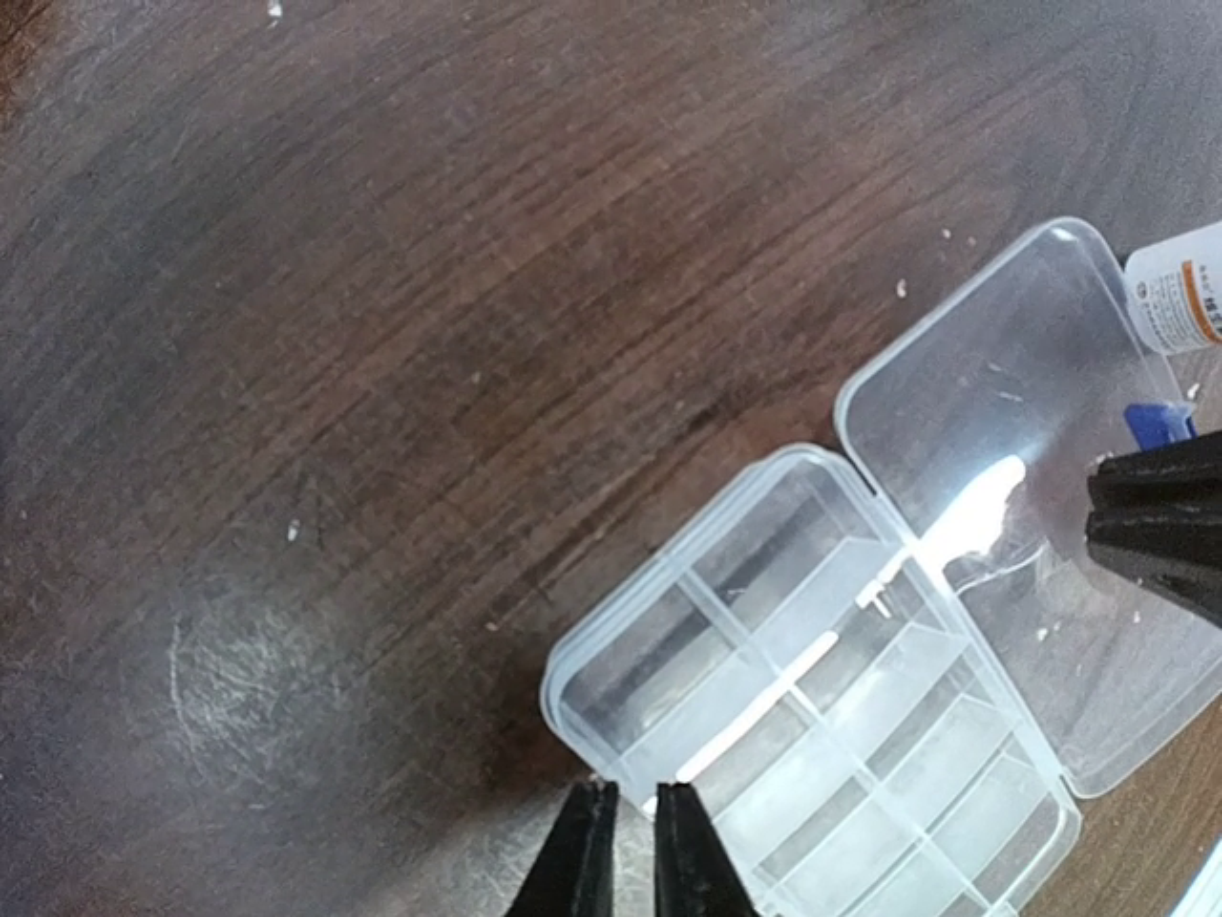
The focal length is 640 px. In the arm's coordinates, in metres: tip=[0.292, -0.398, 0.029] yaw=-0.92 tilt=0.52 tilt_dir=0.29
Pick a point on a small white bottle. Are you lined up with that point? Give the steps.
Small white bottle: pixel (1173, 276)
Spot straight below the gripper: (615, 768)
Offset right in the image ≈ 0.147 m
Offset up in the image ≈ 0.109 m
Image right, in the arm's axes = (cos(yaw), sin(yaw)) = (cos(-0.92), sin(-0.92)) = (0.606, -0.796)
Image up, in the arm's axes = (-sin(yaw), cos(yaw)) = (0.796, 0.606)
Move = offset right × image right + offset up × image up = 0.147 × (0.606, -0.796) + 0.109 × (0.796, 0.606) = (0.176, -0.051) m
Target = tip + move = (0.292, -0.398) + (0.176, -0.051) = (0.468, -0.449) m
Length of the move = √(0.176² + (-0.051)²) = 0.183 m
Lined up (within 0.02 m)? 0.183 ≥ 0.02, so no
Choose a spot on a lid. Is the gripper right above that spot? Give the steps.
Lid: pixel (982, 419)
Spot straight below the gripper: (615, 768)
Offset right in the image ≈ 0.084 m
Offset up in the image ≈ 0.068 m
Image right, in the arm's axes = (cos(yaw), sin(yaw)) = (cos(-0.92), sin(-0.92)) = (0.606, -0.796)
Image up, in the arm's axes = (-sin(yaw), cos(yaw)) = (0.796, 0.606)
Move = offset right × image right + offset up × image up = 0.084 × (0.606, -0.796) + 0.068 × (0.796, 0.606) = (0.105, -0.026) m
Target = tip + move = (0.292, -0.398) + (0.105, -0.026) = (0.397, -0.424) m
Length of the move = √(0.105² + (-0.026)²) = 0.108 m
Lined up (within 0.02 m)? 0.108 ≥ 0.02, so no
